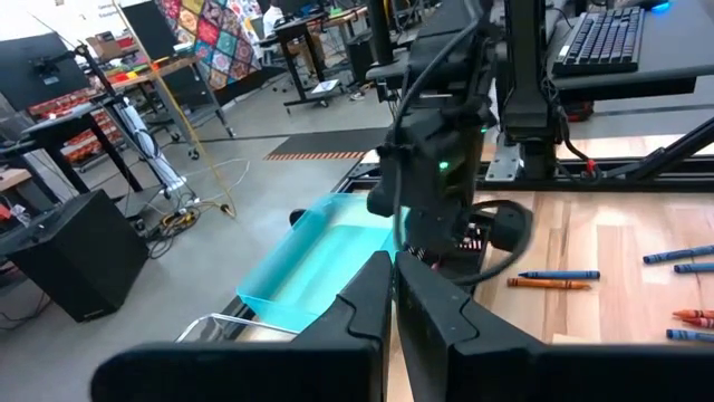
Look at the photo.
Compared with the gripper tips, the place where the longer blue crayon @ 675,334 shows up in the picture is lower.
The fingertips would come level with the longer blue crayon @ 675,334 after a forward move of 195 mm.
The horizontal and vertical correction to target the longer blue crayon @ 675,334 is 303 mm right and 188 mm down.
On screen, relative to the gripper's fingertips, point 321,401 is lower.
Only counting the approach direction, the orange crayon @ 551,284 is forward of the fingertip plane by 289 mm.
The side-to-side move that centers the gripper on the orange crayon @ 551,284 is 226 mm right.
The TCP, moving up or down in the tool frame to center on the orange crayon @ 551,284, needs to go 190 mm down.
